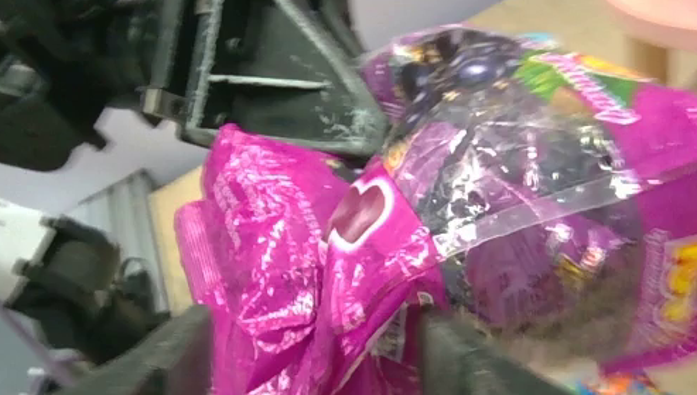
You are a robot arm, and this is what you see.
From where the picture was taken, the spot at pixel [677, 140] is about 0.14 meters away.
The estimated distance from the spot at pixel [236, 203] to the spot at pixel [243, 145] is 0.02 meters.
Taking the spot at pixel [434, 108] as the reference, the spot at pixel [540, 34] is farther away by 0.55 meters.
Along the viewing axis, the spot at pixel [236, 78] lies beyond the spot at pixel [157, 381] by 0.14 meters.
In camera coordinates, the spot at pixel [236, 203] has a depth of 0.19 meters.
The spot at pixel [243, 145] lies at roughly 0.20 meters from the camera.
